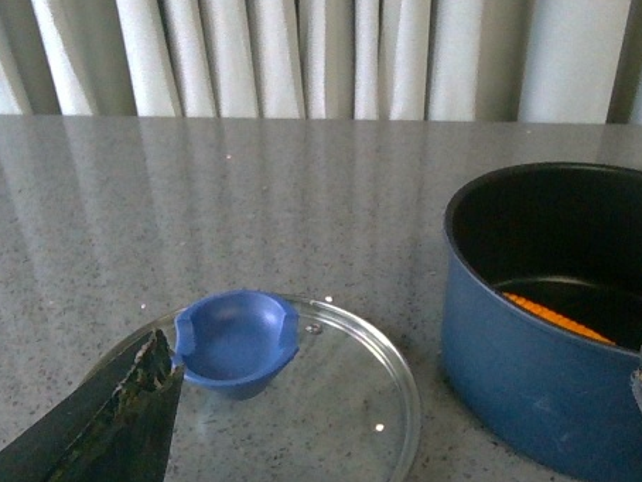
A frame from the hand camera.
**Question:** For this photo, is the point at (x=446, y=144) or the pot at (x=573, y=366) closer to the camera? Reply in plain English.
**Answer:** Pretty sure it's the pot at (x=573, y=366).

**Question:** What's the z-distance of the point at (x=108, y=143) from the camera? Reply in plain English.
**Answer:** About 612 mm.

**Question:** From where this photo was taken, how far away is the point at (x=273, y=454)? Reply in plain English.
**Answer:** 265 mm from the camera.

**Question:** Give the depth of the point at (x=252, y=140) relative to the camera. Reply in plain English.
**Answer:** It's about 609 mm away.

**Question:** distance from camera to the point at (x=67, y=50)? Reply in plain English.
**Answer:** About 614 mm.

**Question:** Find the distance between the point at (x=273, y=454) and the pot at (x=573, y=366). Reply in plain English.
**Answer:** About 139 mm apart.

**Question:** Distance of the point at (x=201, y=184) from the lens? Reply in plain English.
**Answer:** About 520 mm.

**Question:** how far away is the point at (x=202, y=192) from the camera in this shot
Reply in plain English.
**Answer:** It's roughly 503 mm from the lens.

